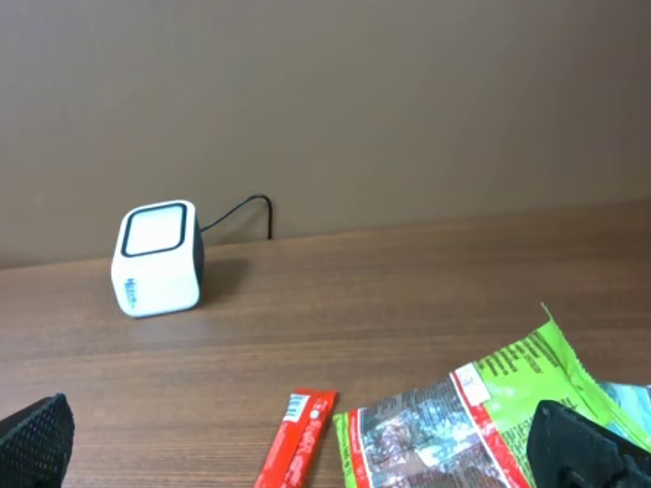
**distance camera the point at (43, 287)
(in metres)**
Around 0.609 metres.

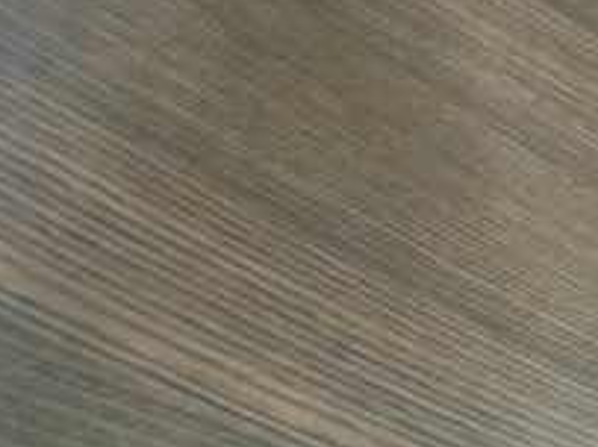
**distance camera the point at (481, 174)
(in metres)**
Around 0.259 metres.

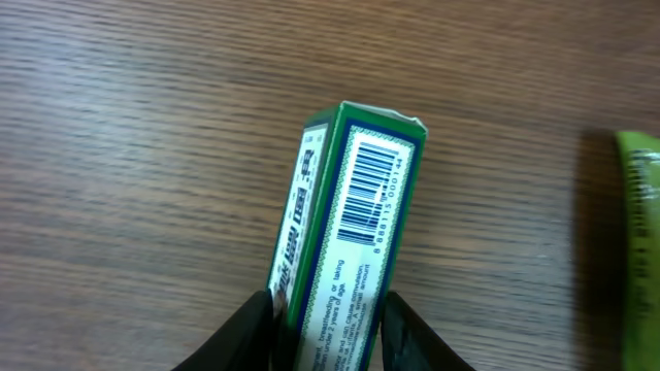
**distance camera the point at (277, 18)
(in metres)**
Around 0.114 metres.

